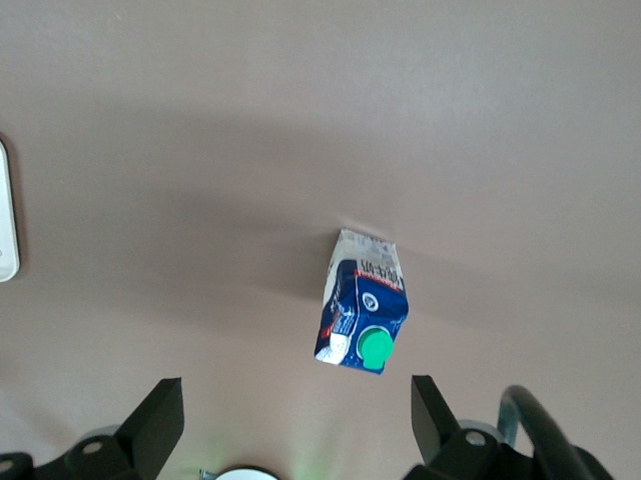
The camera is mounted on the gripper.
Operator: Point to the milk. Write "unknown" for anything that's not in the picture.
Robot: x=365, y=303
Operator: At what distance from the camera does the surface at x=71, y=175 appear?
Robot: 51.5 cm
